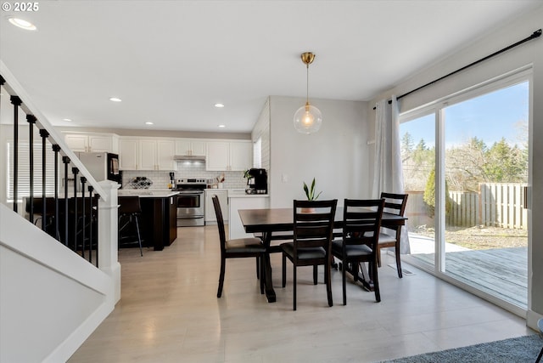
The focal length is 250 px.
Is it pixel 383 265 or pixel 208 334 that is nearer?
pixel 208 334

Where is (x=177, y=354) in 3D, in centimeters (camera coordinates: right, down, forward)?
(-61, 113, 162)

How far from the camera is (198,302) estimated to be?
2.30 meters

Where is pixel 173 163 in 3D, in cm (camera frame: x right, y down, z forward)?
(-255, -46, 641)

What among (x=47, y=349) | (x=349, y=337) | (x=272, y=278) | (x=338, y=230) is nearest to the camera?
(x=47, y=349)

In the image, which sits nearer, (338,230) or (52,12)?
(52,12)

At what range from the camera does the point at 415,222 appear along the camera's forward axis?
3375 millimetres

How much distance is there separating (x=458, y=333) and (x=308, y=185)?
8.42 ft

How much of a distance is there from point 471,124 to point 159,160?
6230 millimetres

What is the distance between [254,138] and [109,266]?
14.1 feet

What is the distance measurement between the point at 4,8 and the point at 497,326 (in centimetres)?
455

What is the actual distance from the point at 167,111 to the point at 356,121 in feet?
11.6

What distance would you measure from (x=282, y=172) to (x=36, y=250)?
3.02 metres

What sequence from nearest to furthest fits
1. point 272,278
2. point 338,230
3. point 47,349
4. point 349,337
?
1. point 47,349
2. point 349,337
3. point 272,278
4. point 338,230

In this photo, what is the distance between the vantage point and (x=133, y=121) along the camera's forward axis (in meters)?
5.55

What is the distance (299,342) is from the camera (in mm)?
1741

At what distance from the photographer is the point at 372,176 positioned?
414 cm

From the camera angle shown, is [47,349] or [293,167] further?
[293,167]

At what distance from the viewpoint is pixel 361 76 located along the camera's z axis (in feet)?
10.5

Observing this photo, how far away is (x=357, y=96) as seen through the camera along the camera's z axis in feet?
13.0

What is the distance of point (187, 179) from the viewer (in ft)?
21.8

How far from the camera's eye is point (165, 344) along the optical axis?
1.72 m

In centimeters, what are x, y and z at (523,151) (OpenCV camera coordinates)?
(216, -25, 211)
